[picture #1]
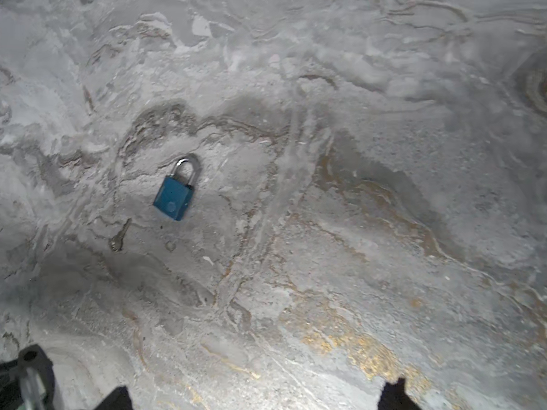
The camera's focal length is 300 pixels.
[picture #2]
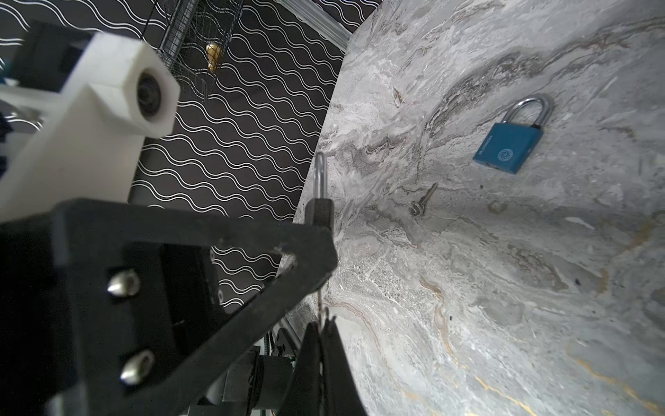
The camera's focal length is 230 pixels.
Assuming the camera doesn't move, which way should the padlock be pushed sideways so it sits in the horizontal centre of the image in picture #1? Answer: right
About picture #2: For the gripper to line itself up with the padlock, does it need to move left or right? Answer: right
